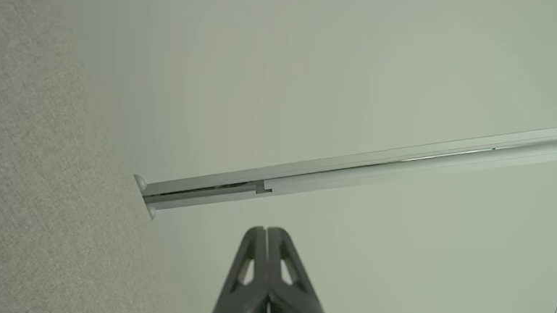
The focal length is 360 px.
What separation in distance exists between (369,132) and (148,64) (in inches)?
17.34

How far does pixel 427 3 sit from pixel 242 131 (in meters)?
0.397

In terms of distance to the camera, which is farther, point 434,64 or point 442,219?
point 442,219

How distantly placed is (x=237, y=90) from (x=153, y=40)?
16.6cm

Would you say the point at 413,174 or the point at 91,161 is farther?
the point at 413,174

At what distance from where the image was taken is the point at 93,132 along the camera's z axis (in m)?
0.326

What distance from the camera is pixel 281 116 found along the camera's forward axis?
2.336 ft

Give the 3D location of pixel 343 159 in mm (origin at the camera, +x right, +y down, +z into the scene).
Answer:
(137, 9, 753)

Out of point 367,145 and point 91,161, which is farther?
point 367,145

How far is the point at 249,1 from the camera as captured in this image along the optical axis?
0.638 m

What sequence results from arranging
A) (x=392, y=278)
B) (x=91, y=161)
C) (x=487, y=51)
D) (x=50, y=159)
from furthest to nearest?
(x=392, y=278) > (x=487, y=51) > (x=91, y=161) > (x=50, y=159)

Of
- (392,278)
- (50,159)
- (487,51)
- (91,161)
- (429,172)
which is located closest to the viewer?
(50,159)

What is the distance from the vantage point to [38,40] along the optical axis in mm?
270

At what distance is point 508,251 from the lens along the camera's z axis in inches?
33.87

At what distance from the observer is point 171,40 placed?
2.140 feet

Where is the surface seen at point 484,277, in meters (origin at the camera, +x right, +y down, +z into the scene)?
(0.541, 0.317, 0.889)

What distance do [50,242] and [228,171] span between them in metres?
0.536

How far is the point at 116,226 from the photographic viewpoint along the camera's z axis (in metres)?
0.315

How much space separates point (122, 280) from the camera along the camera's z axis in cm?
29.7

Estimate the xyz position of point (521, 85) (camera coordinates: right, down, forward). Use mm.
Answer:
(472, -137, 711)

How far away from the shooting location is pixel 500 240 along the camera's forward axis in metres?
0.847

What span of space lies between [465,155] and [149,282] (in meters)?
0.678

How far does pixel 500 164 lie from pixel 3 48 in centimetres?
84.1
